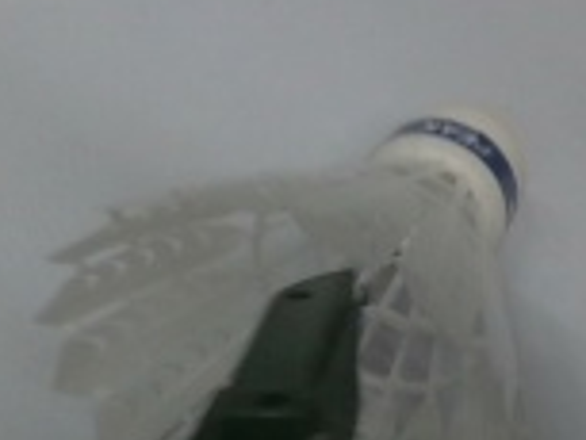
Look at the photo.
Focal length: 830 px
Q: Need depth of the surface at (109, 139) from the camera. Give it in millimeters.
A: about 155 mm
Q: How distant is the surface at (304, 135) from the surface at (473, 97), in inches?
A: about 1.5 in
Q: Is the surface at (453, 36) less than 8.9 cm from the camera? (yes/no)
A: no
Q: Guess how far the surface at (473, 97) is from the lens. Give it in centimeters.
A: about 17.4 cm
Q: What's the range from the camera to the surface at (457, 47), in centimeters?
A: about 18.1 cm
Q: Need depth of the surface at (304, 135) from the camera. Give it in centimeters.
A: about 16.2 cm
